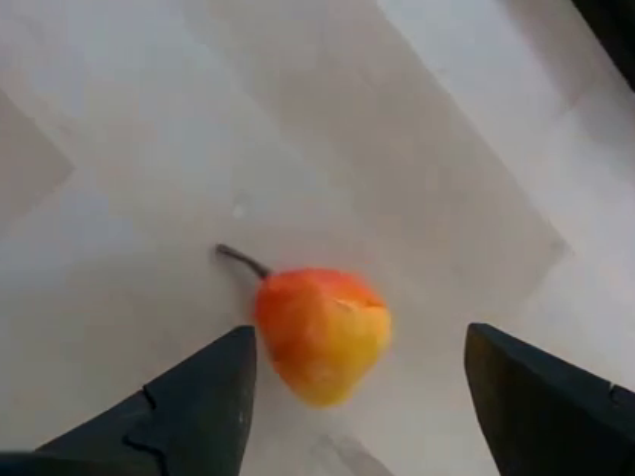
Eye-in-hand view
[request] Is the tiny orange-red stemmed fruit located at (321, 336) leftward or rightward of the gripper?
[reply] Left
